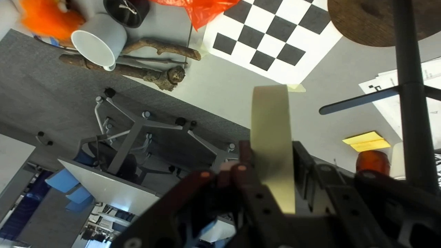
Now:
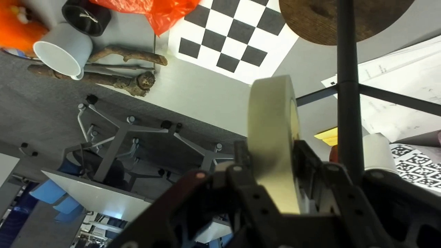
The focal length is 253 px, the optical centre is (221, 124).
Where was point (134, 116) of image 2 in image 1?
[149, 111]
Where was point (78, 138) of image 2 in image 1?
[93, 130]
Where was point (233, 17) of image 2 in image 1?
[274, 13]
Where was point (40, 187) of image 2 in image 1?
[55, 175]
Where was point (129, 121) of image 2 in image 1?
[145, 116]
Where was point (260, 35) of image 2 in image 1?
[301, 34]
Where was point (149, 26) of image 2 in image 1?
[188, 19]
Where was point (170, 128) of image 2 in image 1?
[184, 125]
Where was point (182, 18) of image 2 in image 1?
[221, 12]
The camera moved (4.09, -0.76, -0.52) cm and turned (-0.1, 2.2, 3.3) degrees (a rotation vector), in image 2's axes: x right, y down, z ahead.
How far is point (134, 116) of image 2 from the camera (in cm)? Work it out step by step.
Match in image 1: (149, 111)
Lens distortion: small
Without the rotation = (149, 111) rotated by (0.1, -2.2, -3.3) degrees = (138, 115)
Shift in x = 138 − 134 = 4 px, too small to triangulate
Depth ≈ 227.1 cm
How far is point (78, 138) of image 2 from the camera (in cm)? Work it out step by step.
Match in image 1: (93, 130)
Lens distortion: small
Without the rotation = (93, 130) rotated by (0.1, -2.2, -3.3) degrees = (81, 137)
Shift in x = 81 − 78 = 3 px, too small to triangulate
Depth ≈ 306.5 cm
